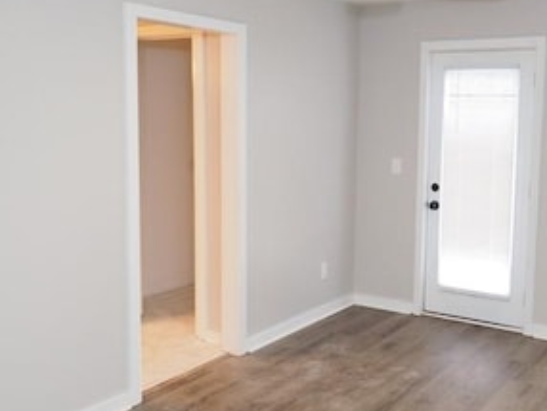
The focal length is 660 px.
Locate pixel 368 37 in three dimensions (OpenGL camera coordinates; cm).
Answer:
(76, 133, -515)

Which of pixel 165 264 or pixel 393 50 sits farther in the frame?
pixel 165 264

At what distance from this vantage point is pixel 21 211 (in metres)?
3.14

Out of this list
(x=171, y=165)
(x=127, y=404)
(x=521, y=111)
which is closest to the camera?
(x=127, y=404)

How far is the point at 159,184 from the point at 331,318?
2016 mm

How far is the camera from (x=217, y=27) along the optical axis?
13.0 ft

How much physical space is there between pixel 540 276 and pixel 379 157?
156cm

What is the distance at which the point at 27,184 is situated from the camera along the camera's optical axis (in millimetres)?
3141

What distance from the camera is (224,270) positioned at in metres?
4.44

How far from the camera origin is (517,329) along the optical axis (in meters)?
4.62

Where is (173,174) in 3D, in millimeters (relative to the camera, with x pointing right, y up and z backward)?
(-865, 279, -6148)

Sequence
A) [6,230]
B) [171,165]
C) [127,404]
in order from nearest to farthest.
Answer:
[6,230], [127,404], [171,165]

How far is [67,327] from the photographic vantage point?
3.39m

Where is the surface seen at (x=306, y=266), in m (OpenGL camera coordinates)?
(0.26, -0.45, -4.94)

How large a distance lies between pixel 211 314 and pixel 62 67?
209 centimetres

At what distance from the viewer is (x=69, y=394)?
3.42 meters

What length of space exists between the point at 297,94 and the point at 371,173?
1.03 m

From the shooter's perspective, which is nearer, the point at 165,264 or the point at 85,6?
the point at 85,6

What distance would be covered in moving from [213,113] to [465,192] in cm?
193

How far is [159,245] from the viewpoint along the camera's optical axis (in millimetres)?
6101

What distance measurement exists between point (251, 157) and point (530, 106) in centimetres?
196

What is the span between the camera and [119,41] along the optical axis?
11.2 ft

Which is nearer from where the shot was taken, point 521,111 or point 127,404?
point 127,404
